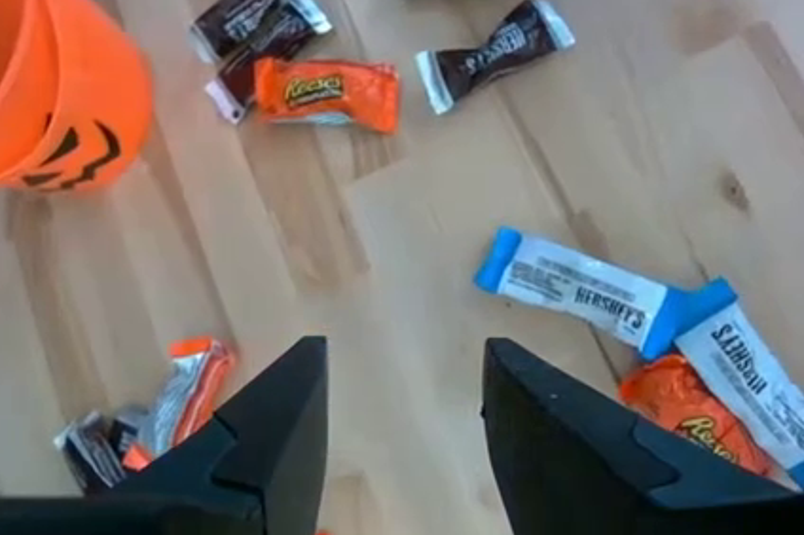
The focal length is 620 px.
Q: Laying a cloth over one half of the frame, left or right, which half leaves the dark brown candy bar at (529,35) covered?
A: right
Q: To shove the dark brown candy bar toward the middle of the image, which side of it do you press on, right or left?
A: right
